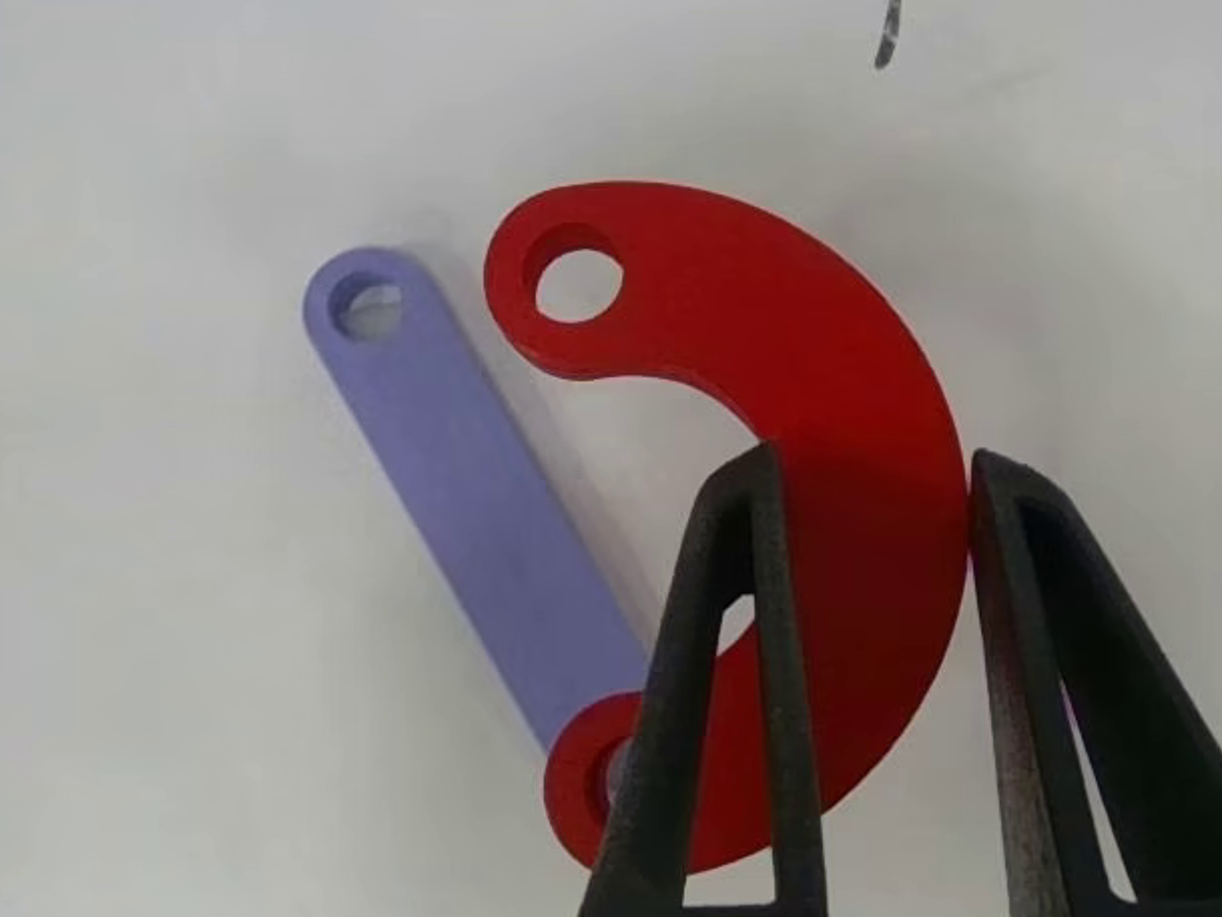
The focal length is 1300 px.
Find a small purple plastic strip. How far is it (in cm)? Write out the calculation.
Position in the image: (414, 382)
Edges: (341, 254), (594, 700)
Apparent size = √((594 - 341)² + (700 - 254)²) = 513 px
True size ≈ 7.2 cm
Depth = focal length · true size / apparent size = 1300 · 7.2 / 513 = 18.2 cm
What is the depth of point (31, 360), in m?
0.19
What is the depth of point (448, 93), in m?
0.19
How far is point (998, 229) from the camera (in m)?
0.19
